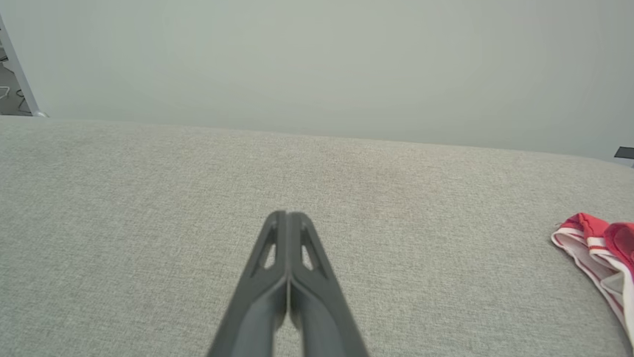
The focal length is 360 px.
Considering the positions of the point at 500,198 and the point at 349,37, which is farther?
the point at 349,37

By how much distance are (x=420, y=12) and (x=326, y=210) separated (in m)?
0.386

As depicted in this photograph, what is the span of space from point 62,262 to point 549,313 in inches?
13.71

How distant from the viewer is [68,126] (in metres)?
0.455

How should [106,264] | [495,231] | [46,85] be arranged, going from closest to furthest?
[106,264], [495,231], [46,85]

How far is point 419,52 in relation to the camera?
587 millimetres

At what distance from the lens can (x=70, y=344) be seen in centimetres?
20.3

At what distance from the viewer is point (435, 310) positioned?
0.246 m

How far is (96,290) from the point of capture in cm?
23.4

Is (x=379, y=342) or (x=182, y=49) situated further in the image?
(x=182, y=49)

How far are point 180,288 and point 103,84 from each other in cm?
63.3

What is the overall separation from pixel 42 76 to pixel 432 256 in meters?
0.851

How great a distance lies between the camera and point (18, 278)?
0.777ft

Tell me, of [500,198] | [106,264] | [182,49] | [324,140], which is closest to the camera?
[106,264]

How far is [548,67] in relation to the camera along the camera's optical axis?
0.580 metres

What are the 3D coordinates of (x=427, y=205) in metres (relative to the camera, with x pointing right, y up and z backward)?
(0.099, -0.025, -0.343)

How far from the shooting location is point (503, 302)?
0.258 meters

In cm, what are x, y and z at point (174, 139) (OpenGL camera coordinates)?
(-17.8, 4.9, -43.4)

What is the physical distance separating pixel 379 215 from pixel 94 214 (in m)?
0.250

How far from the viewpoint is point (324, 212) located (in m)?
0.320

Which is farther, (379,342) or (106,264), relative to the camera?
(106,264)

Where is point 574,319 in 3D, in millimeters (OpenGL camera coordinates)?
(168, -93, -251)

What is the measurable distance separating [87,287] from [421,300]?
0.233 meters
